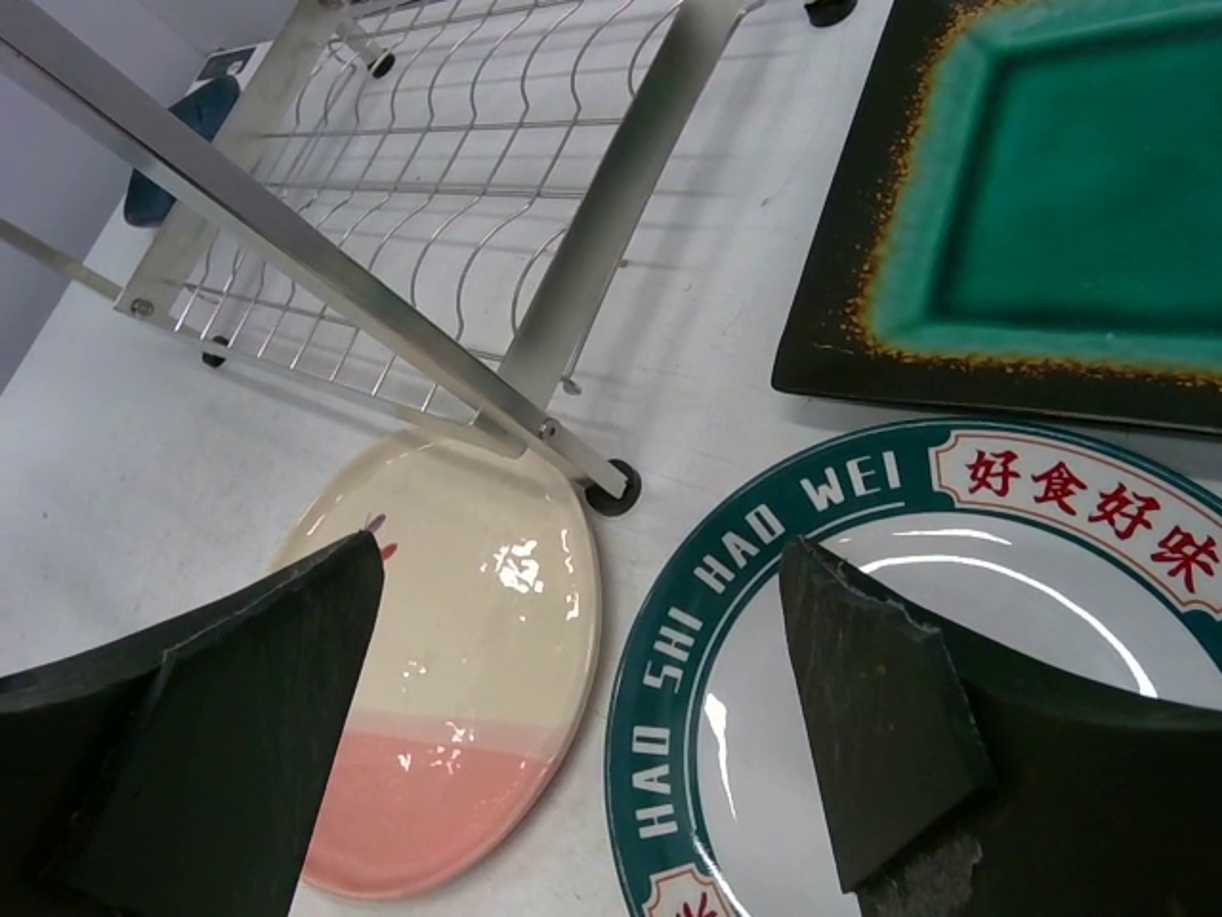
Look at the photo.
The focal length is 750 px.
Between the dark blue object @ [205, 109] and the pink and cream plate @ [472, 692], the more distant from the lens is the dark blue object.
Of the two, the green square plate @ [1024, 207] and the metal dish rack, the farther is the metal dish rack.
